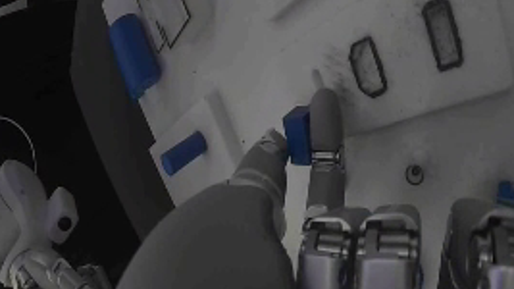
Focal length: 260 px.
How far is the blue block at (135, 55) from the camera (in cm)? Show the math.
Real size ~ 5.9 cm
Opposite edges: (120, 17), (147, 87)
Apparent size = sqrt((147 - 120)**2 + (87 - 17)**2) = 75 px
Distance from the camera = focal length * real size / apparent size = 260 * 5.9 / 75 = 20.5 cm
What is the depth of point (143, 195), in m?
0.401
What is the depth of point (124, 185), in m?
0.457
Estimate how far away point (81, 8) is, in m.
0.300
